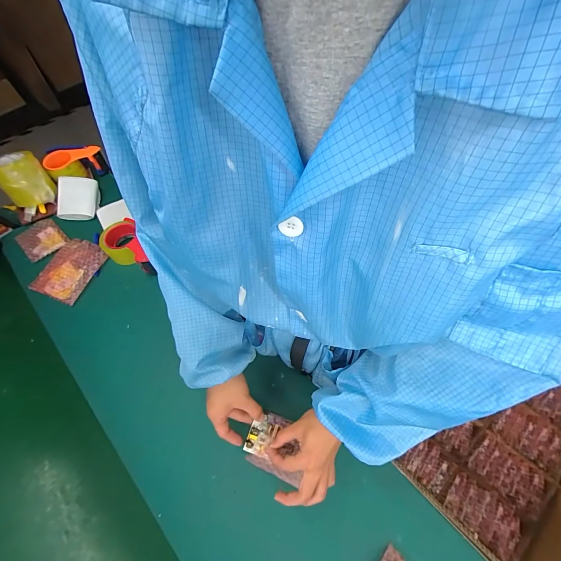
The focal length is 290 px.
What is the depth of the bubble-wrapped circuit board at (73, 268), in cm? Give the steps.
Endpoints: (92, 242), (50, 297)
Physical size: about 18.0 cm
Apparent size = sqrt((92 - 50)^2 + (297 - 242)^2) = 69 px
Distance from the camera = focal length * physical size / apparent size = 290 * 18.0 / 69 = 75.7 cm
